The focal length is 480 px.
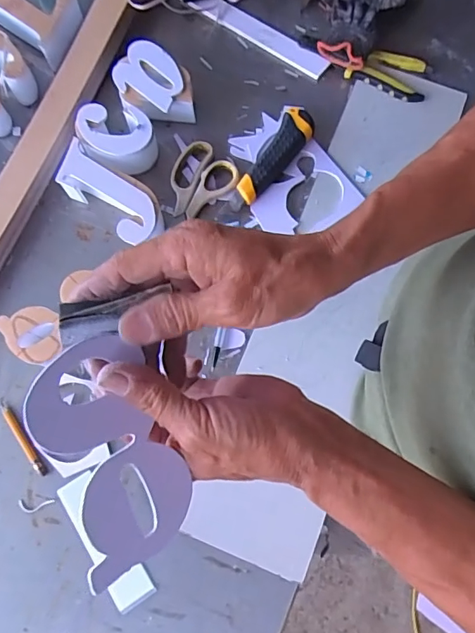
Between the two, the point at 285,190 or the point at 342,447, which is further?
the point at 285,190

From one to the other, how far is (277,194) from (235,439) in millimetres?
374

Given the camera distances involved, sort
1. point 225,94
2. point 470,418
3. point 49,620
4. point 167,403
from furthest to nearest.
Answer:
point 225,94 → point 49,620 → point 470,418 → point 167,403

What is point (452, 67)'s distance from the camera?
0.629 m

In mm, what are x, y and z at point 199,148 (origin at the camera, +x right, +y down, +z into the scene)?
(-46, -206, 591)

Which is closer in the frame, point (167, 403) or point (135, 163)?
point (167, 403)

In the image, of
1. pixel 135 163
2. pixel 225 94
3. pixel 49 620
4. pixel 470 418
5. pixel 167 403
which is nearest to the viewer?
pixel 167 403

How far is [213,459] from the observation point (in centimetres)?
27.5

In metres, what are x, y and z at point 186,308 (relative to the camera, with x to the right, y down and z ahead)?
(-0.028, -0.004, 0.265)

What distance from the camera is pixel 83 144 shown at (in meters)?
0.551

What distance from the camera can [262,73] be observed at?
2.039ft

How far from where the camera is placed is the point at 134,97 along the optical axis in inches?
22.46

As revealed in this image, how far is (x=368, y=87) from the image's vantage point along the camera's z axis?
606mm

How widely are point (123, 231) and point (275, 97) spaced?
27.1 centimetres

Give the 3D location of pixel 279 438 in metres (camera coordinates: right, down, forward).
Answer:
(0.024, 0.070, 0.277)

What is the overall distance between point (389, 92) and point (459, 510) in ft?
1.681

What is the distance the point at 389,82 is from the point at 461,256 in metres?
0.373

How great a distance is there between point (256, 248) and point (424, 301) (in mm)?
161

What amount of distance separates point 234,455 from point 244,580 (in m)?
0.279

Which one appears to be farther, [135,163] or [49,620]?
[135,163]

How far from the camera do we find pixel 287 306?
0.268 metres

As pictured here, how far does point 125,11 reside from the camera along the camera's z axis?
1.962 feet

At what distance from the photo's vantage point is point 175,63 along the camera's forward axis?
1.867ft
